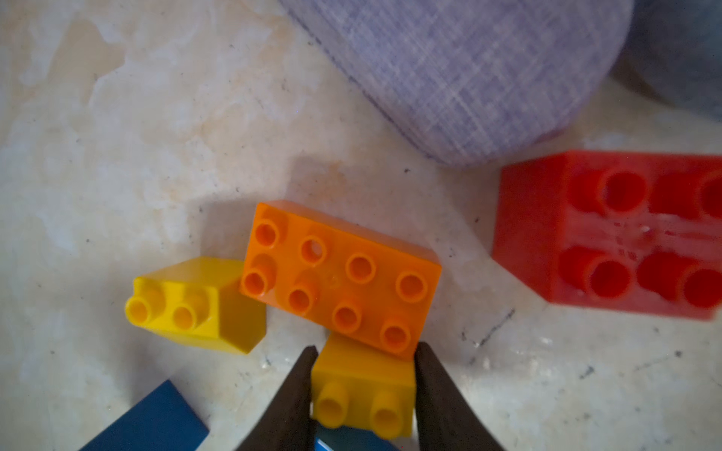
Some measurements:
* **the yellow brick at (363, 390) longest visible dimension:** 3.1 cm
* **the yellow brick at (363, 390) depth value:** 7.4 cm
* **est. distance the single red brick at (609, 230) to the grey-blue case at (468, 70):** 4.5 cm
